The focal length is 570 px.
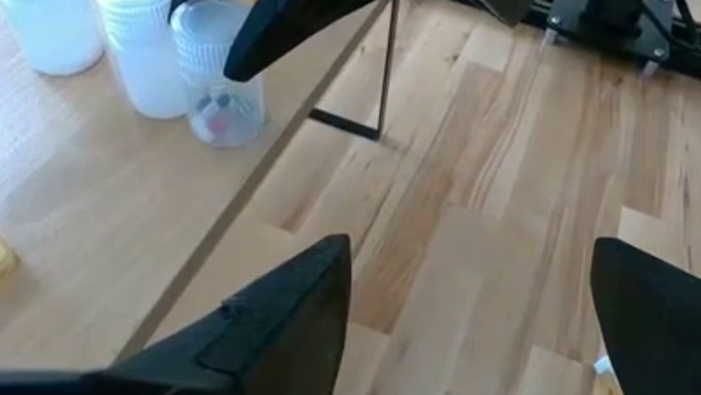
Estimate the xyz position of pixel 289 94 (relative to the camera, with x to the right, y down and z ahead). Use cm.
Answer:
(-3.0, -5.2, 28.9)

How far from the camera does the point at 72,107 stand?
28.0cm

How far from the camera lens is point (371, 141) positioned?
46.9cm

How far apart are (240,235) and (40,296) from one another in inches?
7.63

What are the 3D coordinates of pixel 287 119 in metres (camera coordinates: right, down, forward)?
(-0.029, -0.038, 0.279)

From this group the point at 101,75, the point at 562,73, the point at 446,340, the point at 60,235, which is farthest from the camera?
the point at 562,73

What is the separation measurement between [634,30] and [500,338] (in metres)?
0.36

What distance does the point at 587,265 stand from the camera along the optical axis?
0.40 m

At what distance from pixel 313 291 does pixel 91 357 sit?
15.8cm

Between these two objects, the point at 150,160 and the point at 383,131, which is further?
the point at 383,131

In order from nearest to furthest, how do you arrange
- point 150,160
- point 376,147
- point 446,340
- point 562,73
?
point 150,160 → point 446,340 → point 376,147 → point 562,73

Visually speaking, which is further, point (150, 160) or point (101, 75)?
point (101, 75)

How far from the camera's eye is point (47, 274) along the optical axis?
9.00 inches

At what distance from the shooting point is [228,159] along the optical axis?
263mm

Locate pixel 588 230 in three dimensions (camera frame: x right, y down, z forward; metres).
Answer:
(0.185, 0.026, 0.418)

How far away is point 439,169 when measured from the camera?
45.2 centimetres

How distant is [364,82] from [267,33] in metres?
0.30

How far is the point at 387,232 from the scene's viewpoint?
0.42m

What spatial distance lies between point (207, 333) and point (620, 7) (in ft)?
1.86

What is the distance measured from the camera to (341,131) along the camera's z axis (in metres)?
0.47

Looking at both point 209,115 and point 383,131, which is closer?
point 209,115

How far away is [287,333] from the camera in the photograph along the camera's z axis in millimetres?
73

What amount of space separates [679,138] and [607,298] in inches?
18.35
